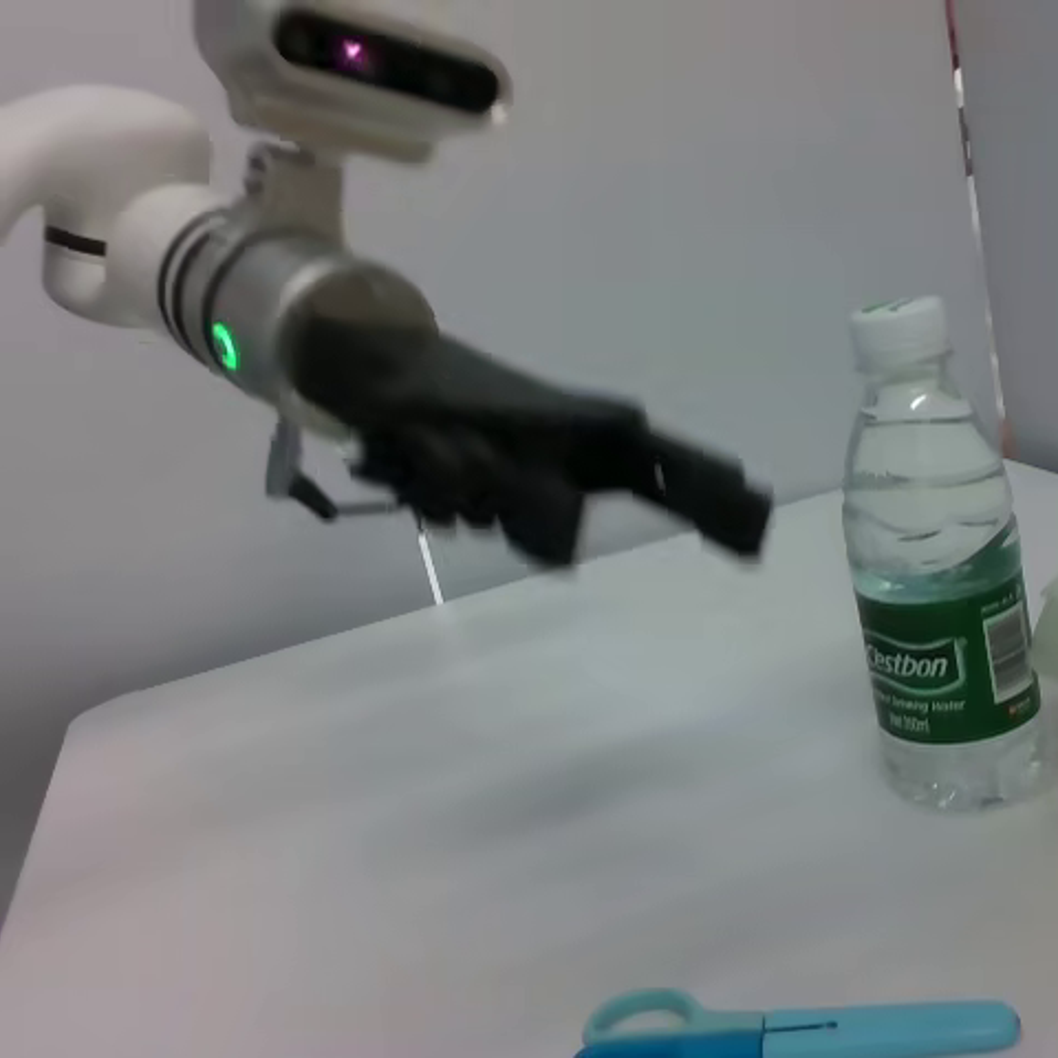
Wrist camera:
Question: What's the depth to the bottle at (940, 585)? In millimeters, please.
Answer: 446

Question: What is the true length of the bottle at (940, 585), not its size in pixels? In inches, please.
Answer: 7.0

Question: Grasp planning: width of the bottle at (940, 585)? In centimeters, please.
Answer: 5.8

